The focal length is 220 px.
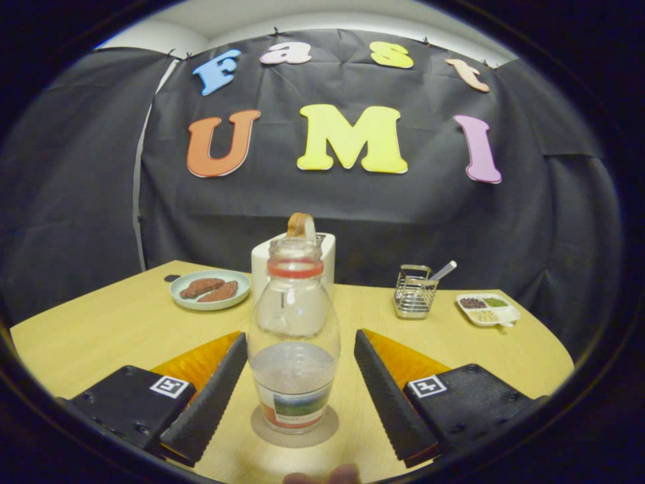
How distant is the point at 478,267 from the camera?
595mm

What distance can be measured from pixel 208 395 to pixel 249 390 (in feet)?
0.69

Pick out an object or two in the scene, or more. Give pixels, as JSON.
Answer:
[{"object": "white toaster", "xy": [326, 255]}, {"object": "wire basket", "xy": [414, 292]}, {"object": "small divided tray", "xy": [489, 310]}, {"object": "plate", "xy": [187, 299]}, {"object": "clear bottle", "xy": [294, 336]}, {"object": "round coaster", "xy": [329, 427]}]

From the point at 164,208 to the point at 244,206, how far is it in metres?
0.42

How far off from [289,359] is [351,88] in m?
0.89

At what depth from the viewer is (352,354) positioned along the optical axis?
286 millimetres

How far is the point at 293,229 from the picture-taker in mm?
408

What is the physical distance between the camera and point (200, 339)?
0.29m

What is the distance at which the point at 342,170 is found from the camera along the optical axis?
0.63 m

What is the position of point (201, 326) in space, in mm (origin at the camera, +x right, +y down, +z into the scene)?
(-216, 175, 327)

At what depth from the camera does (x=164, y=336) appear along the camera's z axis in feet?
0.92

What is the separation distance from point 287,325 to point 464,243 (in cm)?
67.9

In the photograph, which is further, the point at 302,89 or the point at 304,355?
the point at 302,89

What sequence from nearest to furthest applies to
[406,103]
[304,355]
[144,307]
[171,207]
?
[304,355] → [144,307] → [406,103] → [171,207]

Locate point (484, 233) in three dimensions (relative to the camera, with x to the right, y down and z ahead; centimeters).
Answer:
(53.1, -3.8, 57.8)

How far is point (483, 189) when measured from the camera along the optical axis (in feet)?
1.82

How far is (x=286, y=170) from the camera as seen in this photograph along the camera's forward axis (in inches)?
25.96

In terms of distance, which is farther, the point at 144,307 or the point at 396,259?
the point at 396,259
